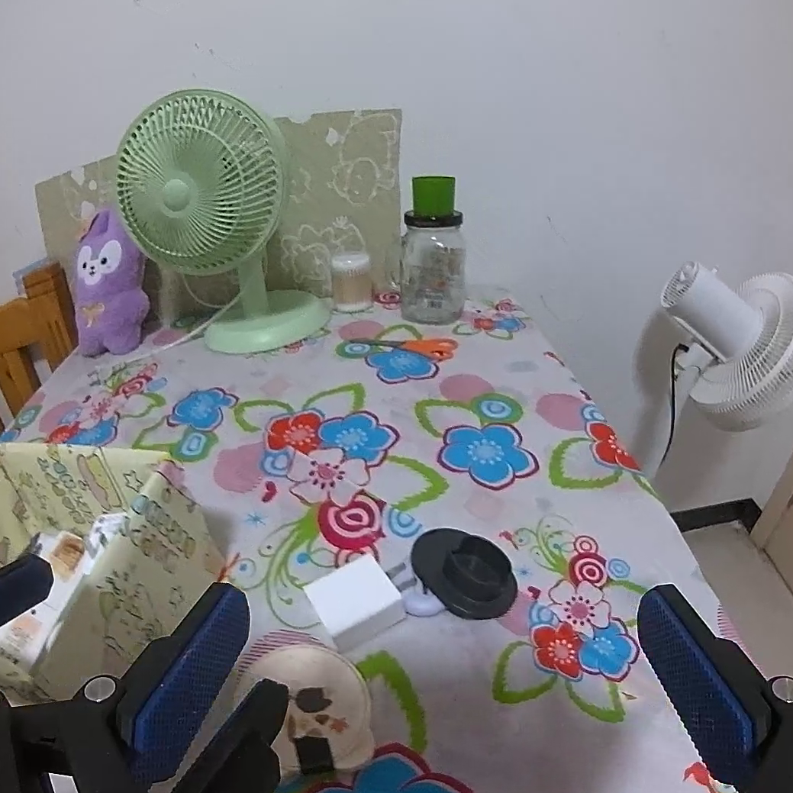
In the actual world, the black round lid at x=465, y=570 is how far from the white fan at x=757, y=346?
roughly 60.9 centimeters
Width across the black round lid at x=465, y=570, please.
roughly 4.7 centimeters
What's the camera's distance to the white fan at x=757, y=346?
roughly 58.2 centimeters
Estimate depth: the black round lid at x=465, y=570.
roughly 26.3 centimeters
